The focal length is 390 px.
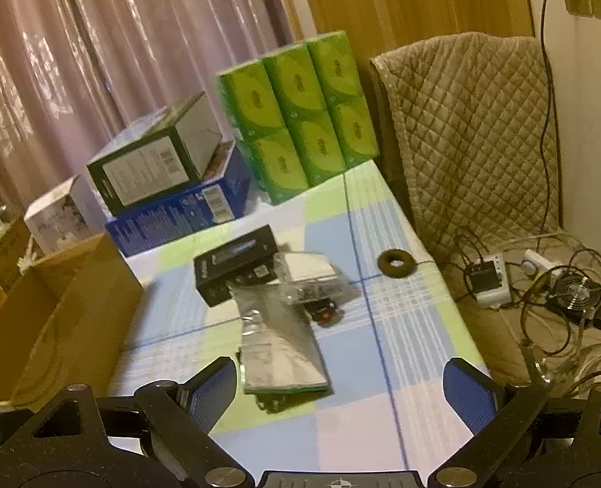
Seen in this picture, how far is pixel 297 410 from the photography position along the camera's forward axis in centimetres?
36.6

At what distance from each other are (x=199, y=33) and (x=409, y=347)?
153.3 cm

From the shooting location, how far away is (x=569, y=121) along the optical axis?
719mm

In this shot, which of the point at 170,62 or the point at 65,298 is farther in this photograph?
the point at 170,62

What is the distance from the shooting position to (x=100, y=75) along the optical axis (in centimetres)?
144.3

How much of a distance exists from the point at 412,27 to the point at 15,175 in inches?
77.37

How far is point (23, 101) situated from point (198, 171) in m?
1.50

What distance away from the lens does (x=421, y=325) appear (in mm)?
403

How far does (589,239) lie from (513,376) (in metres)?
0.44

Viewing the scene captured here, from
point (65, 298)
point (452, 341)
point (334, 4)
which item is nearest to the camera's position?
point (452, 341)

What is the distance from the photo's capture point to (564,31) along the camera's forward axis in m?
0.60

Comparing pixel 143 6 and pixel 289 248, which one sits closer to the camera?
pixel 289 248

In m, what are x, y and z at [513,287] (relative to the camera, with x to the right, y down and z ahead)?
(0.467, 0.091, 0.775)

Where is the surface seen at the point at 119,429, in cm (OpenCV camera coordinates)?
(-4.5, 4.4, 8.1)

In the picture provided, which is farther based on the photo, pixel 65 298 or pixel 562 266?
pixel 562 266

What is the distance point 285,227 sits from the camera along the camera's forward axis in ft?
2.18

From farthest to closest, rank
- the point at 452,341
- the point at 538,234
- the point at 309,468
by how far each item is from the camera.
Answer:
1. the point at 538,234
2. the point at 452,341
3. the point at 309,468

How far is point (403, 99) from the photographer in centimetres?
74.8

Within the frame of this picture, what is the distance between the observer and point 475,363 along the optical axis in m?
0.34

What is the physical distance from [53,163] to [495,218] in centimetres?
190.4

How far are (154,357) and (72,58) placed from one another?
61.40 inches

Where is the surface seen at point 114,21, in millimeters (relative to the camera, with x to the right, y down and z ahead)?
(-812, -951, 1357)

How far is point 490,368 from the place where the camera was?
2.134 feet
